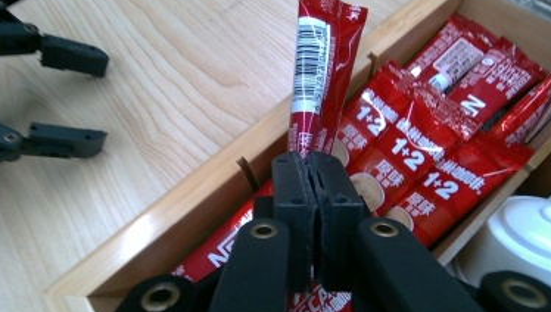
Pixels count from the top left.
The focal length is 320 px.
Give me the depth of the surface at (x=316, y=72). 10cm.
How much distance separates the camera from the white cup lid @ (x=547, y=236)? 10cm.
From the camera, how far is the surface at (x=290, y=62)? 23cm.
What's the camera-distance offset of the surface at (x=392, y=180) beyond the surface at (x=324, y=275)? 4cm.
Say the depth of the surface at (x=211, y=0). 26cm.
